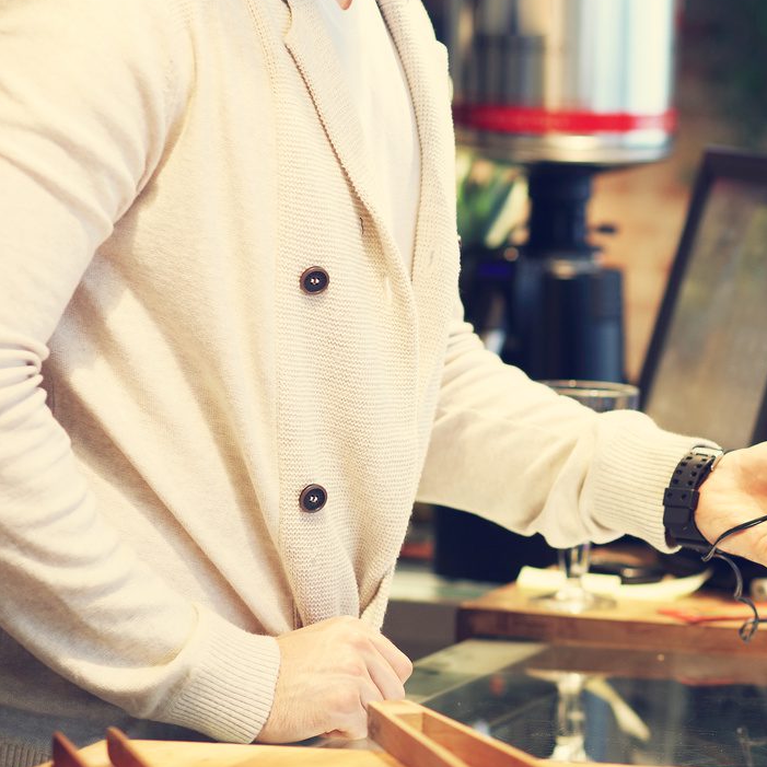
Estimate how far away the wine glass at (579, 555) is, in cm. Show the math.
Edge pixels: (590, 380), (590, 609)
Real size ≈ 15.9 cm
Size in pixels = 609 - 380 = 229 px
Focal length ≈ 4110 px
Distance = focal length * real size / size in pixels = 4110 * 15.9 / 229 = 285.4 cm
